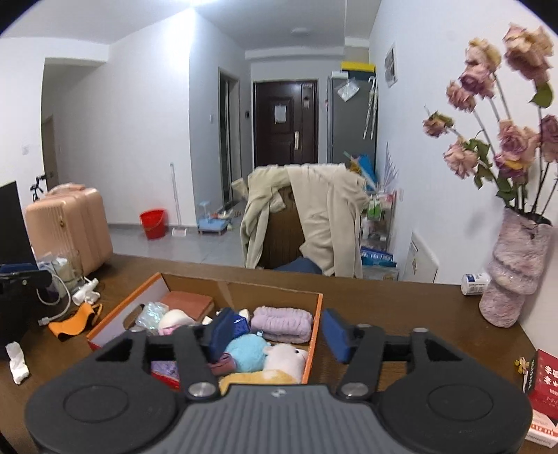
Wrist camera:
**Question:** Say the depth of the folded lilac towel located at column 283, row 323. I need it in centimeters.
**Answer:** 40.8

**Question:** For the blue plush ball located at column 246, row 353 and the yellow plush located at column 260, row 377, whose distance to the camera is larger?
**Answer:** blue plush ball

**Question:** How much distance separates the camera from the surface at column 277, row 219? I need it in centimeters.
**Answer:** 110.8

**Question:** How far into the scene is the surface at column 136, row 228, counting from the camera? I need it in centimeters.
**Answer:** 309.0

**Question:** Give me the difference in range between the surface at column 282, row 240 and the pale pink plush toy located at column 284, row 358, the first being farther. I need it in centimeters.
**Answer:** 80.7

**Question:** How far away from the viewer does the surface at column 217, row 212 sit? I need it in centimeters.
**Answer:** 331.4

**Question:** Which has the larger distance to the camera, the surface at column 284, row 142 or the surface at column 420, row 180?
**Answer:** surface at column 284, row 142

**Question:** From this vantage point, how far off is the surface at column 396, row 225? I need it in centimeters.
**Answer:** 172.9

